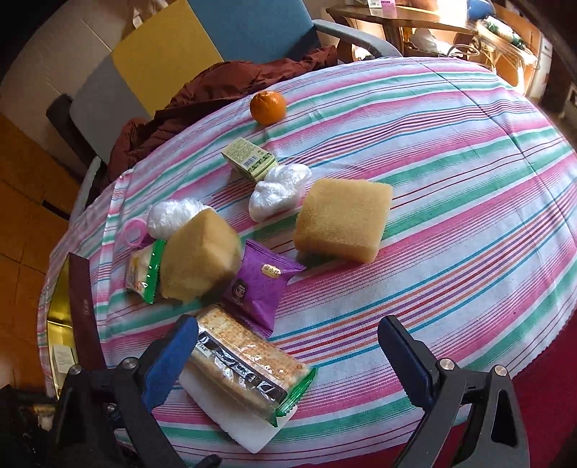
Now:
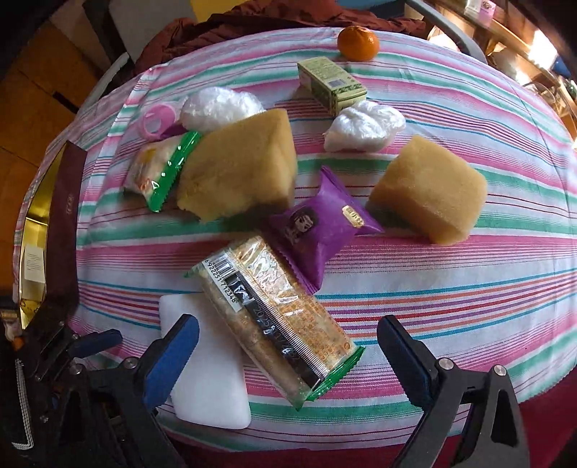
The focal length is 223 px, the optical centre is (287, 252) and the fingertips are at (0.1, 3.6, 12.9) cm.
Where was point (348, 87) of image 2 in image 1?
[259, 161]
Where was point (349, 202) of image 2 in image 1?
[272, 260]
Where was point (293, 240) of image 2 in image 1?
[240, 304]
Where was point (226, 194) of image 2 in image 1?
[190, 282]
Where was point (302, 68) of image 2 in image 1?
[225, 156]
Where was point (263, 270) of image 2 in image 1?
[226, 330]
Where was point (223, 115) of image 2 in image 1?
[174, 222]
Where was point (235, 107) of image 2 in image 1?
[180, 214]
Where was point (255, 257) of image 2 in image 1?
[217, 323]
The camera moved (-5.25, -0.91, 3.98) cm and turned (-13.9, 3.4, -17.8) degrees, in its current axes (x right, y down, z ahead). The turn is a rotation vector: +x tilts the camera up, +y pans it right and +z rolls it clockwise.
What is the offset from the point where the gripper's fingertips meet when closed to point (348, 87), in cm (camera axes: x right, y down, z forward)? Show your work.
In image 1: (259, 161)
Lens distortion: too large to triangulate
Estimated depth ≈ 13.7 cm
Right of the camera ≈ 4.9 cm
Down from the camera ≈ -13.2 cm
From the fingertips = (right, down, depth) - fingertips = (4.9, -13.2, 13.7) - (0.1, 3.6, 12.9) = (4.8, -16.8, 0.8) cm
Would closing now pinch that exact spot? no
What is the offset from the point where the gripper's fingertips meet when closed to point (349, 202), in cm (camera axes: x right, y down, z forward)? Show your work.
In image 1: (272, 260)
Lens distortion: small
Corrected for the turn = (272, 260) rotated by (13.9, -3.4, 17.8) degrees = (265, 199)
Parallax in x = 265 - 349 = -84 px
Pixels from centre = 265 - 287 = -22 px
Depth = (focal length · move right - pixels from centre · move ahead) / parallax = (223 · (-5.25) - (-22) · 3.98) / (-84) = (-1170.75 - (-87.56)) / (-84) = -1083.19 / (-84) = 12.9 cm
Right of the camera ≈ 3.8 cm
Down from the camera ≈ -3.0 cm
From the fingertips = (right, down, depth) - fingertips = (3.8, -3.0, 12.9) - (0.1, 3.6, 12.9) = (3.7, -6.6, 0.0) cm
Would closing now pinch that exact spot? no
